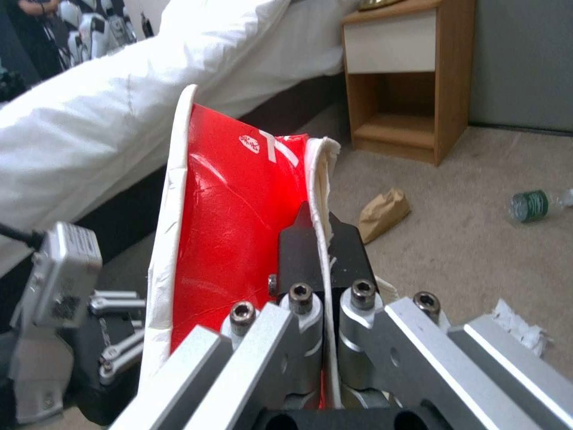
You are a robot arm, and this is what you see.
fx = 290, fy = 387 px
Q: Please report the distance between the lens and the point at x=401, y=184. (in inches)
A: 41.7
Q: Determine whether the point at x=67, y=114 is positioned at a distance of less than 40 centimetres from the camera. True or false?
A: false
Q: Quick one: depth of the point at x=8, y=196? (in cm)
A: 68.0
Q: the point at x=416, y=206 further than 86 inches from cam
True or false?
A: false
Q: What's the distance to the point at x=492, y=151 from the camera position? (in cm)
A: 104.8
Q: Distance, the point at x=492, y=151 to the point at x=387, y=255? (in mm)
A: 561
